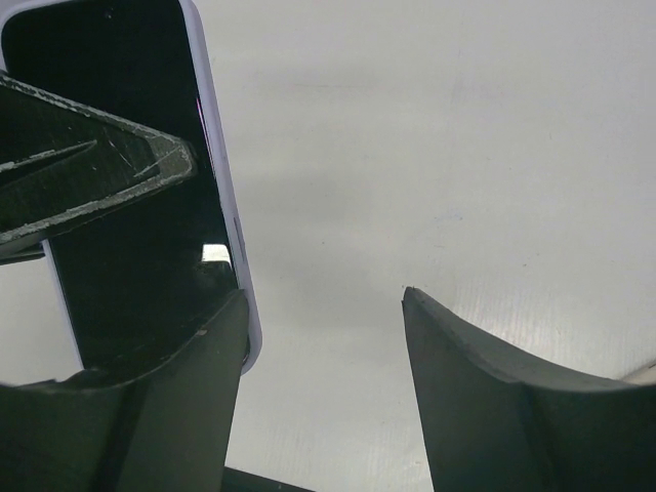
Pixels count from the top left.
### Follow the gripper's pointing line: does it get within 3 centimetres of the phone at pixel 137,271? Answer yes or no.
No.

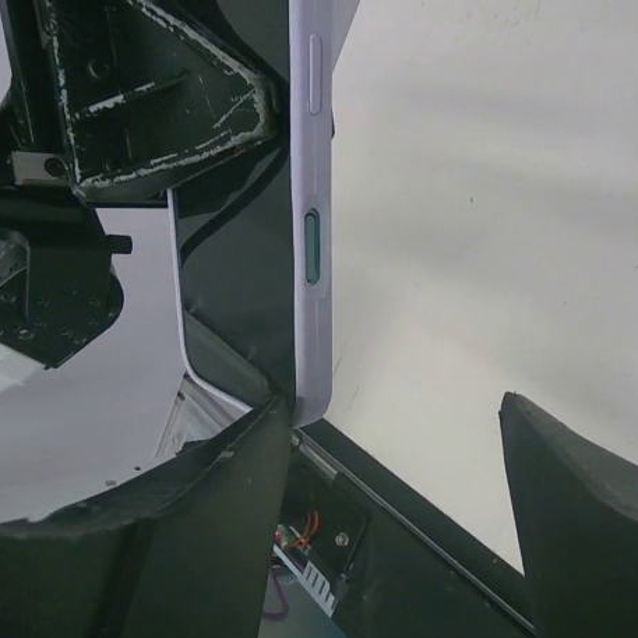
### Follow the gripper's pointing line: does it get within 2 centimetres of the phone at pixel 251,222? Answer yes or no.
No.

